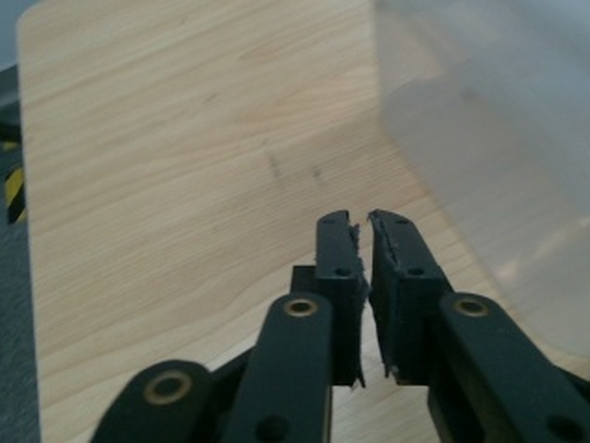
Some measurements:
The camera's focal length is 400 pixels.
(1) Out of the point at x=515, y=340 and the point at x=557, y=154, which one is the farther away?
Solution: The point at x=557, y=154
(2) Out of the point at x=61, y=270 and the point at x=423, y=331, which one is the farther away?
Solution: The point at x=61, y=270
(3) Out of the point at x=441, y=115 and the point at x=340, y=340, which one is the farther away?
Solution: The point at x=441, y=115
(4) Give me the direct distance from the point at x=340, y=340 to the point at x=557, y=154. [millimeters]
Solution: About 81 millimetres
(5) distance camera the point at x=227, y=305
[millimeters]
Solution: About 201 millimetres
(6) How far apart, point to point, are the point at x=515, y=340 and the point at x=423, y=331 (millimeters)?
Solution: About 20 millimetres
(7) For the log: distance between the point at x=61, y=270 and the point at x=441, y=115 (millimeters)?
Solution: About 215 millimetres
